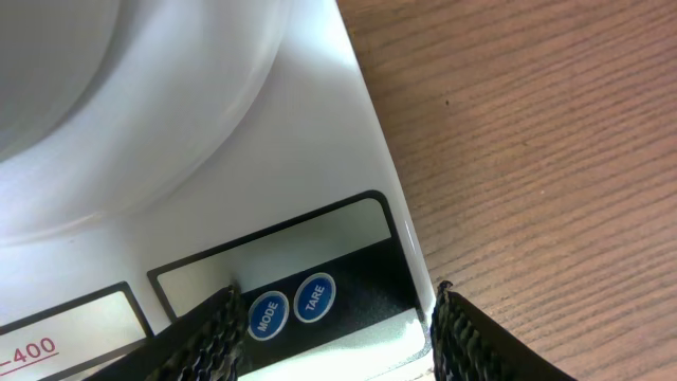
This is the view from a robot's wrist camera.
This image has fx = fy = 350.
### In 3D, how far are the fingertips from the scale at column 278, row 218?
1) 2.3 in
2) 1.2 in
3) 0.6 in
2

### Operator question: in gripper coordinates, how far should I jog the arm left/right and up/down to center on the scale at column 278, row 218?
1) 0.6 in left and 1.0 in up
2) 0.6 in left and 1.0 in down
1

